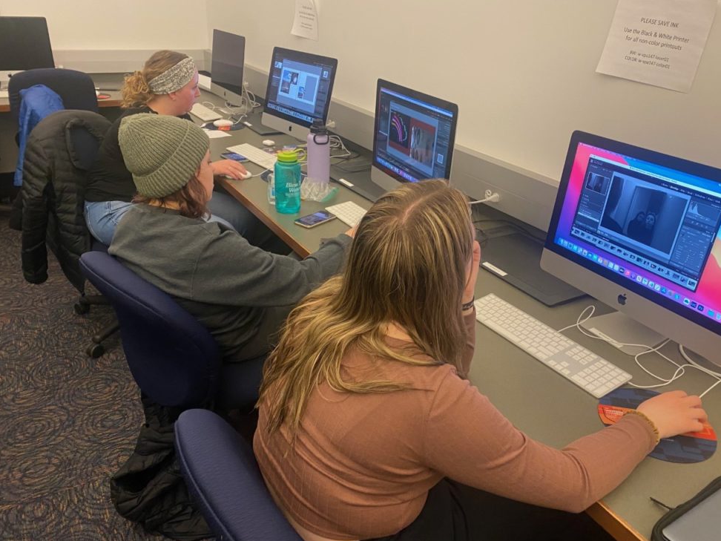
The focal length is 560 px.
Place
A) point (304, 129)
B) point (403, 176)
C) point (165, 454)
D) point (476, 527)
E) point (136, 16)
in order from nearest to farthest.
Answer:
point (476, 527), point (165, 454), point (403, 176), point (304, 129), point (136, 16)

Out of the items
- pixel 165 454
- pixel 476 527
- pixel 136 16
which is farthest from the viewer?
pixel 136 16

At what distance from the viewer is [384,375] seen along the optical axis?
835mm

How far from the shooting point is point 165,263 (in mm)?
1309

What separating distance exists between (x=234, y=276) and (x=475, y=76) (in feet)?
3.90

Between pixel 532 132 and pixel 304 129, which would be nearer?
pixel 532 132

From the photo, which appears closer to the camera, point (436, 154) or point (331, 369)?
point (331, 369)

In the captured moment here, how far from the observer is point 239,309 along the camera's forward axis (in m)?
1.46

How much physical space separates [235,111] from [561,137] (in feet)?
6.57

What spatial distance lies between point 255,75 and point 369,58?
1.17m

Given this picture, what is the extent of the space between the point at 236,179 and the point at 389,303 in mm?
1488

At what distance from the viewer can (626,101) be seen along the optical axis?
5.01 feet

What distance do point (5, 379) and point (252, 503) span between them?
1896 millimetres

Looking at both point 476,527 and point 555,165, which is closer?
point 476,527

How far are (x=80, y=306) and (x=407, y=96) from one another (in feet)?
5.77

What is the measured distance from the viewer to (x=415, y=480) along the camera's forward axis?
35.3 inches

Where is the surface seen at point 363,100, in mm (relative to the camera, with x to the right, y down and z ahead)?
(16, -799, 2618)

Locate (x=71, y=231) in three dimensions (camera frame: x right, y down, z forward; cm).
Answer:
(-106, -14, 205)

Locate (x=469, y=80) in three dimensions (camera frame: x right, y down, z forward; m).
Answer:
(0.39, -0.69, 2.02)

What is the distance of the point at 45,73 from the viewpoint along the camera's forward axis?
2853mm

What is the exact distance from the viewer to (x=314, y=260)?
59.8 inches

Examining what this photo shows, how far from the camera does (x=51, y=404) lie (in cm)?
203

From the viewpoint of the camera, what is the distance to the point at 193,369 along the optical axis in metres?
1.37
